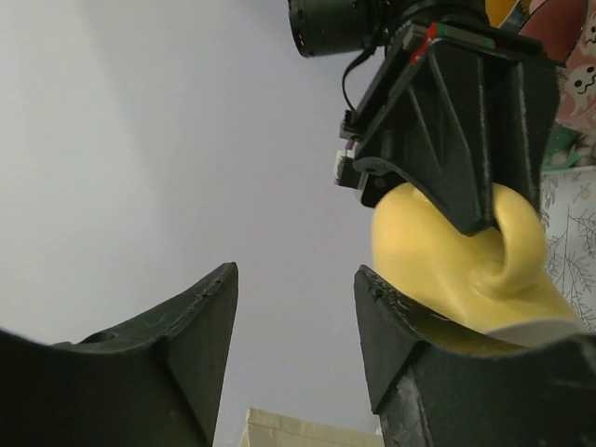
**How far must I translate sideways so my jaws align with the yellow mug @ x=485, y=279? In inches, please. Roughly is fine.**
3 in to the right, roughly.

